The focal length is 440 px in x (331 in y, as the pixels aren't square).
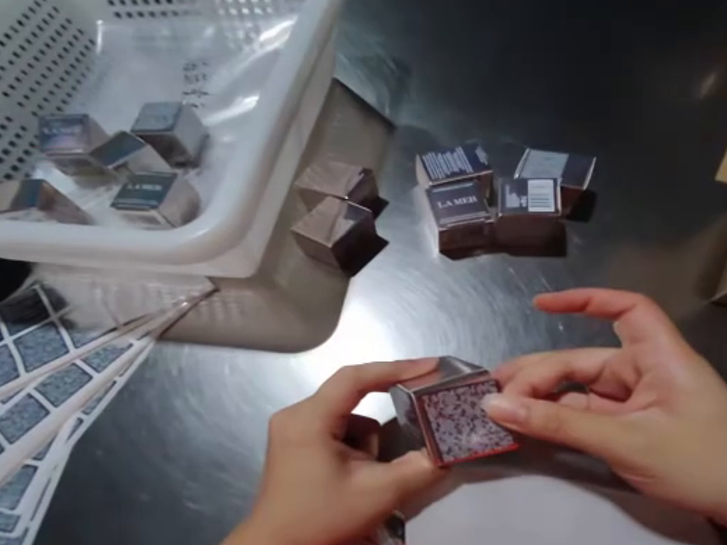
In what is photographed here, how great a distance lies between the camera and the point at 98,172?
44.5cm

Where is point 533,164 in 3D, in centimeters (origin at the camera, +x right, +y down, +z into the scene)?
(12.5, -10.3, 33.6)

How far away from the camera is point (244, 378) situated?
31.9cm

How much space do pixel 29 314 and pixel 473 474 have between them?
38.6 centimetres

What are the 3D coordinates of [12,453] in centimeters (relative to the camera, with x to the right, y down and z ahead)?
(-24.8, 17.0, 30.5)

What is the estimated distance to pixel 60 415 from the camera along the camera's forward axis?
320 millimetres

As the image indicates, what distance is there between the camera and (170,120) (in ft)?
1.35

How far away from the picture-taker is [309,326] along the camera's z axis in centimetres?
33.3

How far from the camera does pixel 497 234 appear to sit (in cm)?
33.0

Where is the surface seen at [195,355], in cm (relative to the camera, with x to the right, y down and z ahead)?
(-12.7, 8.5, 33.4)

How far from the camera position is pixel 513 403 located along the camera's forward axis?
0.17 meters

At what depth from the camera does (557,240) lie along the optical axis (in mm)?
341

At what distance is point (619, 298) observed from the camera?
185 mm

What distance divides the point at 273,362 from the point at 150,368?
3.74 inches

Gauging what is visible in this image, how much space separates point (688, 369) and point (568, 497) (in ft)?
0.38
